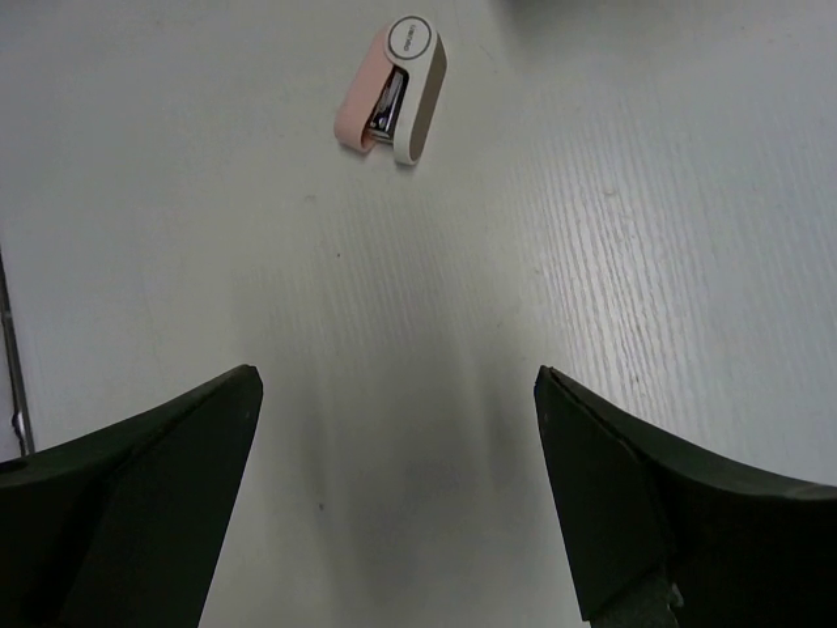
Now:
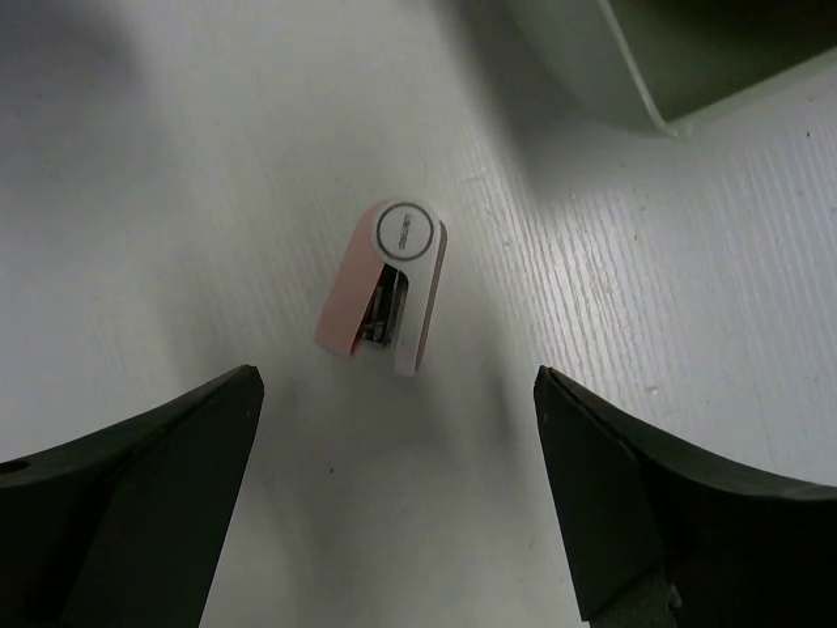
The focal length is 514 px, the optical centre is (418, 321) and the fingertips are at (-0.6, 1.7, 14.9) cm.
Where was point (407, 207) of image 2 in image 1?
[413, 19]
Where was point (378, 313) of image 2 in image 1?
[385, 109]
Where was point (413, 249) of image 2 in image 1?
[415, 50]
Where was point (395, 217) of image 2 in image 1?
[403, 27]
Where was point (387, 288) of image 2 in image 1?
[394, 89]
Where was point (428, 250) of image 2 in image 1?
[426, 51]
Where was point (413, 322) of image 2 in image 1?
[410, 107]
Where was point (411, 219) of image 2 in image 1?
[415, 28]
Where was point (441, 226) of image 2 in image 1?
[437, 35]
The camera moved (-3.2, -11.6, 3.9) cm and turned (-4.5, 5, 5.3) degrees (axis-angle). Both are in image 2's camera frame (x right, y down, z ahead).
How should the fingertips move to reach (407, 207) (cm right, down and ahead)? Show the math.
In image 1: (413, 19)
Lens distortion: small
Corrected for the turn = (413, 19) rotated by (4.5, -5, -5.3) degrees = (335, -36)
Shift in y = -36 - 207 = -243 px
Pixels from centre = -36 - 321 = -357 px
Depth = (focal length * move down - pixels from centre * move ahead) / shift = (514 * (-11.6) - (-357) * 3.9) / (-243) = (-5962.4 - (-1392.3)) / (-243) = -4570.1 / (-243) = 18.8 cm
Right of the camera = (x - centre x) * depth / focal length = (407 - 418) * 18.8 / 514 = -0.4 cm
Down from the camera = (y - centre y) * depth / focal length = (207 - 321) * 18.8 / 514 = -4.2 cm
Offset = (right, down, depth) - fingertips = (-0.4, -4.2, 18.8) - (-0.6, 1.7, 14.9) = (0.2, -5.9, 3.9) cm
Between the fingers? no
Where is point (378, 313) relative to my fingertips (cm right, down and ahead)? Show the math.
In image 1: (385, 109)
Lens distortion: small
Corrected for the turn = (385, 109) rotated by (4.5, -5, -5.3) degrees = (315, 64)
Shift in y = 64 - 313 = -249 px
Pixels from centre = 64 - 321 = -257 px
Depth = (focal length * move down - pixels from centre * move ahead) / shift = (514 * (-11.6) - (-257) * 3.9) / (-249) = (-5962.4 - (-1002.3)) / (-249) = -4960.1 / (-249) = 19.9 cm
Right of the camera = (x - centre x) * depth / focal length = (378 - 418) * 19.9 / 514 = -1.5 cm
Down from the camera = (y - centre y) * depth / focal length = (313 - 321) * 19.9 / 514 = -0.3 cm
Offset = (right, down, depth) - fingertips = (-1.5, -0.3, 19.9) - (-0.6, 1.7, 14.9) = (-0.9, -2.0, 5.0) cm
Between the fingers? no
